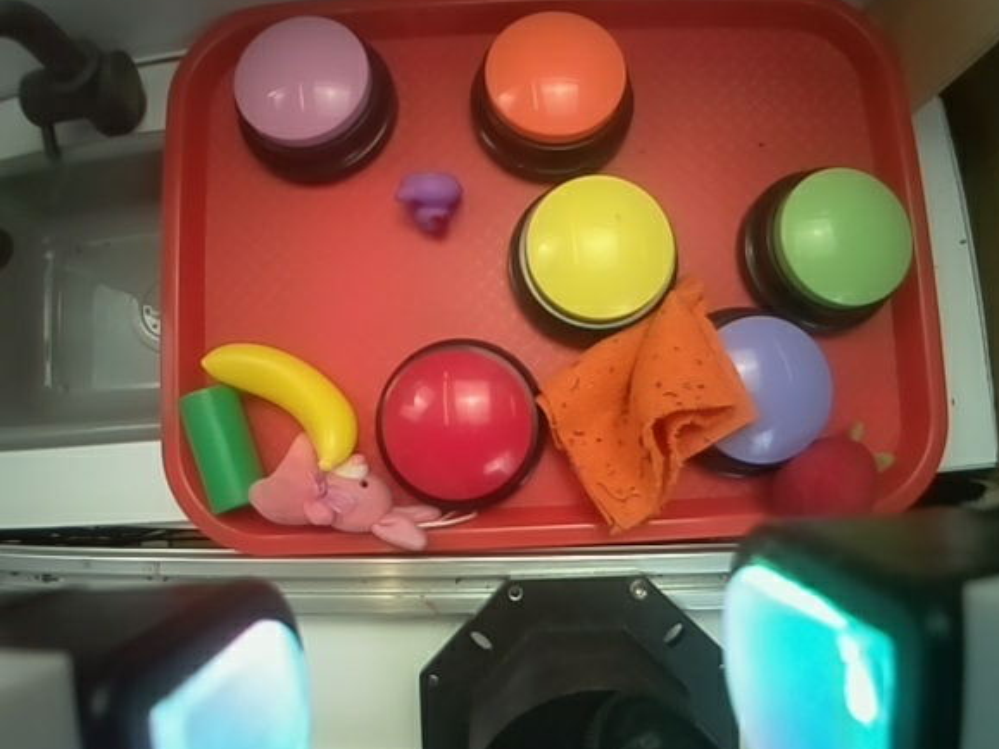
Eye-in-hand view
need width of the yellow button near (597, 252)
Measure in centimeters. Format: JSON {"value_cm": 7.6}
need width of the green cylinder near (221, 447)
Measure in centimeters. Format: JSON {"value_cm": 2.9}
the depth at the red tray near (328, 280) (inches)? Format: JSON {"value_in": 11.9}
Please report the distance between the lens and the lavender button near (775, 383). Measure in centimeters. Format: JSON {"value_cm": 26.8}
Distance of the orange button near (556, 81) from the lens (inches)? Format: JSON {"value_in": 10.7}
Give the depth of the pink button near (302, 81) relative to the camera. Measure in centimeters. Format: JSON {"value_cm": 27.3}
